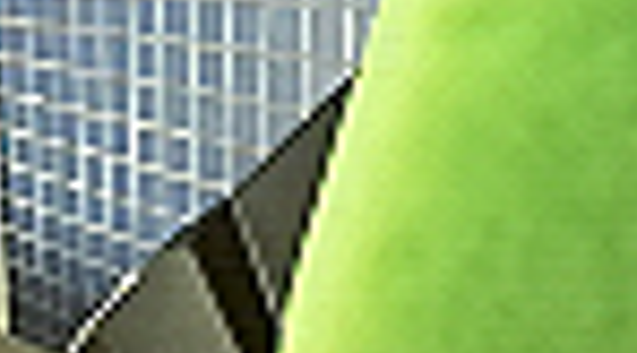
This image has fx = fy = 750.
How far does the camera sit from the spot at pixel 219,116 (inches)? 33.3 inches or so.
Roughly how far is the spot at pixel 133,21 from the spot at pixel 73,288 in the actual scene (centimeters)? Close to 41.2 centimeters.
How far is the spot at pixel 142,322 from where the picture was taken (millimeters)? Roughly 549 millimeters.
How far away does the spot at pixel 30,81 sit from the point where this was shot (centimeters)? Roughly 105.9 centimeters from the viewpoint.
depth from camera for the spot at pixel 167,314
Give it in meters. About 0.529 meters.
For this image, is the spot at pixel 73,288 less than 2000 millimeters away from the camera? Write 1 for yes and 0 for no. 1
